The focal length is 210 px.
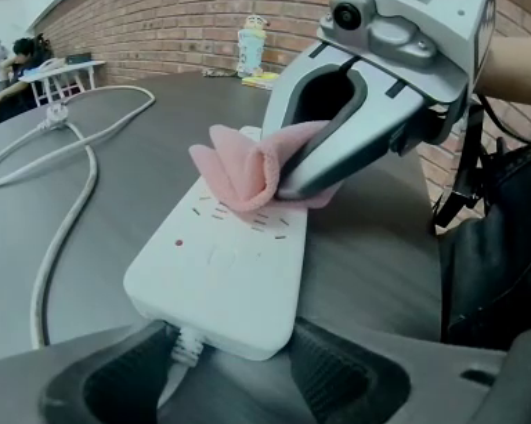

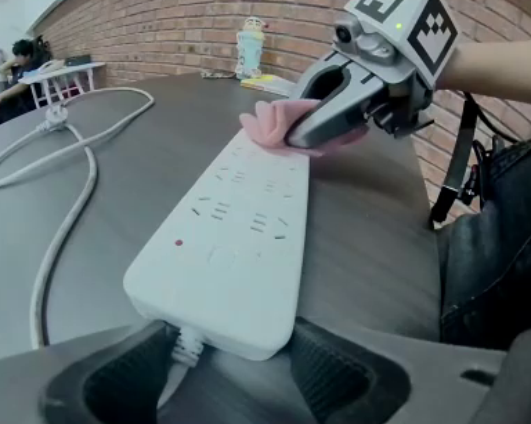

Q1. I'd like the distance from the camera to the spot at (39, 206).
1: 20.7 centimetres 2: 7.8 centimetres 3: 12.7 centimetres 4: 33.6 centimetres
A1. 3

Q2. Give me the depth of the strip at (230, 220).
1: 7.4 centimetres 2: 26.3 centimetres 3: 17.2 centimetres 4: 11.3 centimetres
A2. 4

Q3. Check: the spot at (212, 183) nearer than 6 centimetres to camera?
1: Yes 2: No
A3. 2

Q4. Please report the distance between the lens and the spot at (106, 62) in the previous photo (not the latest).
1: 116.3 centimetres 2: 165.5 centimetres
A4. 1

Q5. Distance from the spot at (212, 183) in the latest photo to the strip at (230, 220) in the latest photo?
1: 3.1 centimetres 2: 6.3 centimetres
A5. 1

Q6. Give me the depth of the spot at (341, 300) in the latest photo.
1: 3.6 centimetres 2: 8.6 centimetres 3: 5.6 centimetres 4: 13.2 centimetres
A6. 4

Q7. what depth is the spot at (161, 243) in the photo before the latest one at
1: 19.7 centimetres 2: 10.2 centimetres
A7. 2

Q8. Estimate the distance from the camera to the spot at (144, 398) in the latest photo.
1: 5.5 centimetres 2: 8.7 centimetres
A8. 1

